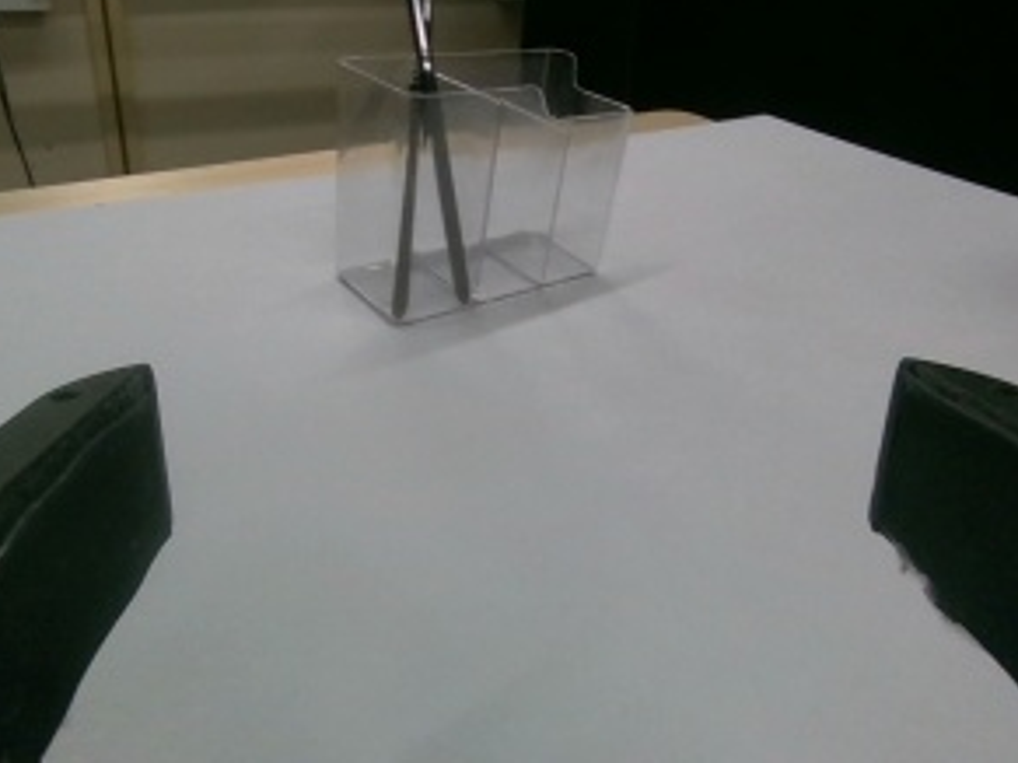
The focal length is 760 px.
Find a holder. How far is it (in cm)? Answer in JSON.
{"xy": [484, 176], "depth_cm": 31.5}
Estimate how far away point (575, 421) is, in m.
0.288
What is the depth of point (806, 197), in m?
0.526
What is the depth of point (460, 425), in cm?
28.0
